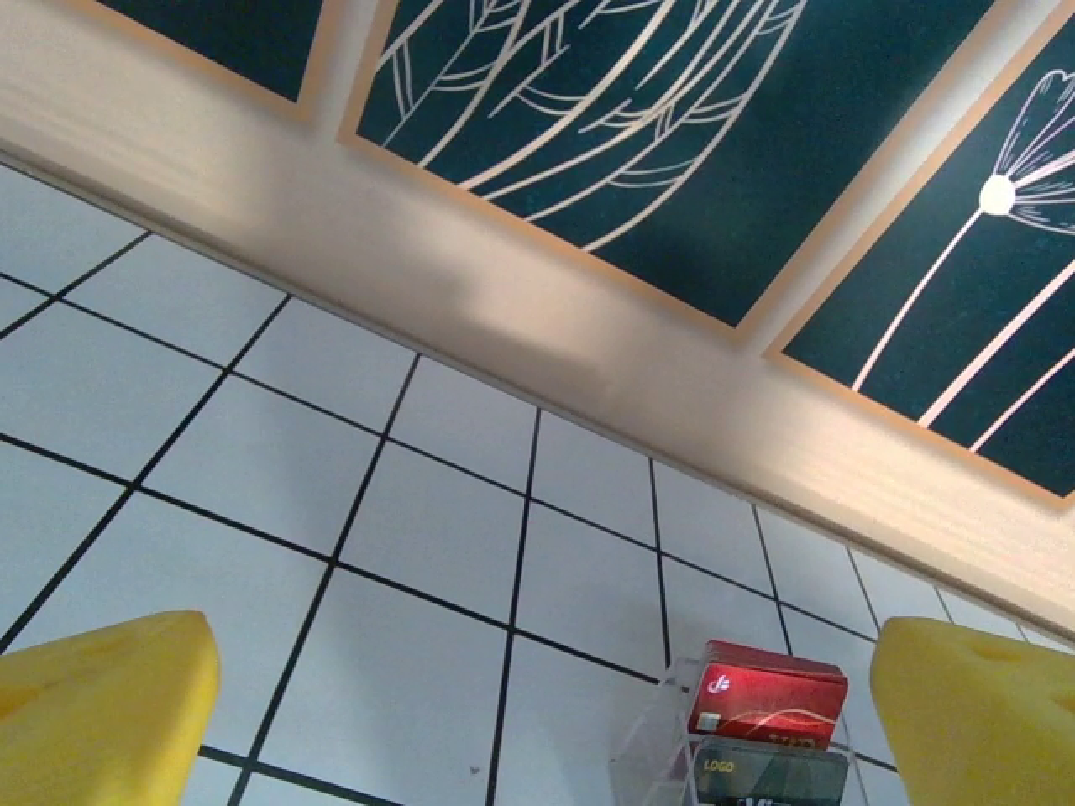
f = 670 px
**Find the true width of the box at (760, 696).
A. 39 mm
B. 19 mm
C. 27 mm**
A. 39 mm

**How far does the camera sit from the box at (760, 696)?
A. 143 mm
B. 68 mm
C. 302 mm
D. 639 mm**
C. 302 mm

